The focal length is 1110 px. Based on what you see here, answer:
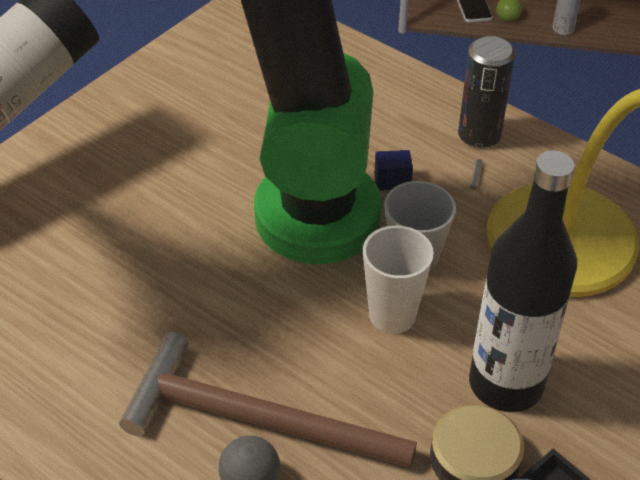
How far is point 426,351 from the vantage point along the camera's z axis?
3.739 ft

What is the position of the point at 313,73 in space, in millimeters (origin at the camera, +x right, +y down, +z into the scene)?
(-6, -159, 1062)

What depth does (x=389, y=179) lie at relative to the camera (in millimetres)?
1285

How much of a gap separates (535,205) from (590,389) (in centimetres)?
27.8

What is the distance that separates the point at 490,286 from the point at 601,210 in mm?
318

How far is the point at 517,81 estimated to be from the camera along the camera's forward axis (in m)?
2.582

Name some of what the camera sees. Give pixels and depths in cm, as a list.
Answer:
- block (392, 168): 127.2 cm
- bottle (526, 295): 96.0 cm

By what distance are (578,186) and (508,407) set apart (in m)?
0.249

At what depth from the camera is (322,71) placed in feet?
3.495

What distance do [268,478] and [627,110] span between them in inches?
18.71

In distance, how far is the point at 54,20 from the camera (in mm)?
1180

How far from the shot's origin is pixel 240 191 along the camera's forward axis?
1295 mm

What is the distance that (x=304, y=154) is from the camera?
3.646 ft

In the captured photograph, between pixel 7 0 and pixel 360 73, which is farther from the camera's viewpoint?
pixel 7 0

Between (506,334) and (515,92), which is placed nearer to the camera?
(506,334)

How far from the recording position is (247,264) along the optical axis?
1.218 meters

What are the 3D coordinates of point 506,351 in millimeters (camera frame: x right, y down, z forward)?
(172, 103, 1023)

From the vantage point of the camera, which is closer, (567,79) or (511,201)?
(511,201)
